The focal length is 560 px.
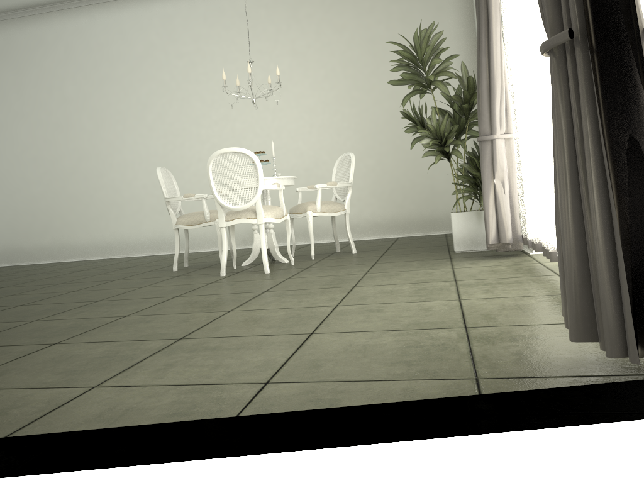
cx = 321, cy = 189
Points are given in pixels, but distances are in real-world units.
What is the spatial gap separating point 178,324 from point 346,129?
208 inches

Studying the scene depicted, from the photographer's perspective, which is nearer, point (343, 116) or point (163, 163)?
point (343, 116)

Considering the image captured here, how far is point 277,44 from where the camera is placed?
792 centimetres

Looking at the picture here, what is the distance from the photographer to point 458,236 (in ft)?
16.1

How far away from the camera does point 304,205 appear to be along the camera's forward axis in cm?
561

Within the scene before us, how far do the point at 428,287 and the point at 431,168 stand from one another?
14.6 ft

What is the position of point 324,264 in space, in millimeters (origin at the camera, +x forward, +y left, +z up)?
(4908, -19, -667)

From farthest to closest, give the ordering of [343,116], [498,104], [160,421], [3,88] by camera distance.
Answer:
[3,88] > [343,116] > [498,104] > [160,421]

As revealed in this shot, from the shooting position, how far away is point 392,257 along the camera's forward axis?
4988 mm

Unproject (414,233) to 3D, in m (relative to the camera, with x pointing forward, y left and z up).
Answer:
(7.50, -1.24, -0.59)

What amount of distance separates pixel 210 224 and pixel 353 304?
2.84m

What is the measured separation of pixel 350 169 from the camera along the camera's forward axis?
5723 mm

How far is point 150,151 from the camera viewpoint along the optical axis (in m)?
8.31

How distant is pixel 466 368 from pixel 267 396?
0.59 metres

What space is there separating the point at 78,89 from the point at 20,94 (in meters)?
1.04

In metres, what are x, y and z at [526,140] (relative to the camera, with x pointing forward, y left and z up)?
(3.60, -1.33, 0.31)

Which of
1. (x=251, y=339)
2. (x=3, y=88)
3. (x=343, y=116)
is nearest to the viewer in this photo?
(x=251, y=339)

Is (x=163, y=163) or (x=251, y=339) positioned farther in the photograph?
(x=163, y=163)

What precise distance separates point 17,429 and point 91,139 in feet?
25.2

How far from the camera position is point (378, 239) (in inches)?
295

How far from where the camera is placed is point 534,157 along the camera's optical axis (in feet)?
11.1

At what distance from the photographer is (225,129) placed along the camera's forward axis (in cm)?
807

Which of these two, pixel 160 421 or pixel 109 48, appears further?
pixel 109 48
